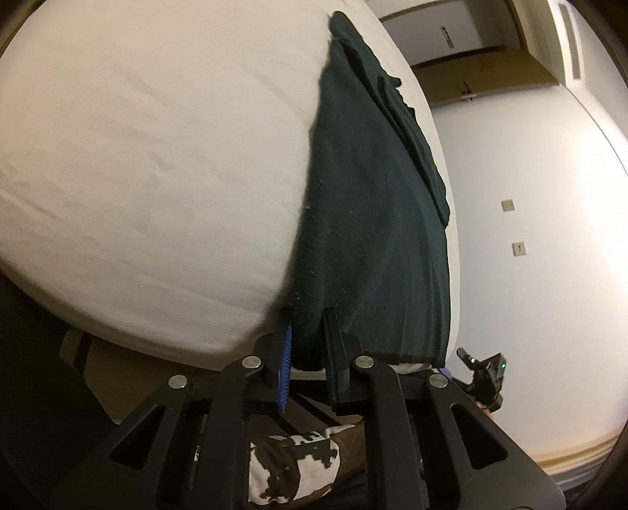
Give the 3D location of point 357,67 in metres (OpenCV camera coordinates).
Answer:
(0.070, -0.264, 0.260)

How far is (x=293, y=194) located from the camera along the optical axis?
5.54 inches

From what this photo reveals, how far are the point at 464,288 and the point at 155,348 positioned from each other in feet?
5.619

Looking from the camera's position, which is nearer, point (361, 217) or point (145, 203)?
point (145, 203)

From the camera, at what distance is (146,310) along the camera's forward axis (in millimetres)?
79

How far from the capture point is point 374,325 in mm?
188

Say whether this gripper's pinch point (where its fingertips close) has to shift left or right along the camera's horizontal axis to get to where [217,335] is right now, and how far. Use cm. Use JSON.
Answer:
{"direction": "left", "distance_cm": 4.1}

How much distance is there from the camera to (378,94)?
0.303m

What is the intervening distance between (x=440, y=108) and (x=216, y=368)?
9.472 ft

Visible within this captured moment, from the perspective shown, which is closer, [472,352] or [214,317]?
[214,317]

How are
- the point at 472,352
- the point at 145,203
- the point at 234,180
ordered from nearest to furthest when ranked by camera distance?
1. the point at 145,203
2. the point at 234,180
3. the point at 472,352

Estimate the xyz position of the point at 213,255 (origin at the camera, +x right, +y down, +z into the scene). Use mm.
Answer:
(-41, 0, 100)

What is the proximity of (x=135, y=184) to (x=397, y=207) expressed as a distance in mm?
246

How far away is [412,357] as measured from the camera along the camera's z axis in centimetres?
25.8

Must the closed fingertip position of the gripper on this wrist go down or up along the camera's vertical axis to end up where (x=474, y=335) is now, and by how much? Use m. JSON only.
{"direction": "down", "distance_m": 0.487}

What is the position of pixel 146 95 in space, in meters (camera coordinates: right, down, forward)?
(-0.071, -0.071, 0.071)

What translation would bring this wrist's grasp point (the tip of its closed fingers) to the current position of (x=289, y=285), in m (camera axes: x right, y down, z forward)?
(-0.010, -0.018, 0.001)

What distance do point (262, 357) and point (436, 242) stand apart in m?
0.410

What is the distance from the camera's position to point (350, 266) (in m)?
0.167

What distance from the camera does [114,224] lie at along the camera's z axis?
2.67 inches

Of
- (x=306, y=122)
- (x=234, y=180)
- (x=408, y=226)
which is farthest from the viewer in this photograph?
(x=408, y=226)

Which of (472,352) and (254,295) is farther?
(472,352)

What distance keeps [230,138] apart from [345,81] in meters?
0.206

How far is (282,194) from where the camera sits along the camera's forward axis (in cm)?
13.4

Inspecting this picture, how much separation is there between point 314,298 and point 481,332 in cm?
160.6

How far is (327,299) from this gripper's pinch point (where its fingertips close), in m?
0.018

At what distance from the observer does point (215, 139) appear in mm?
101
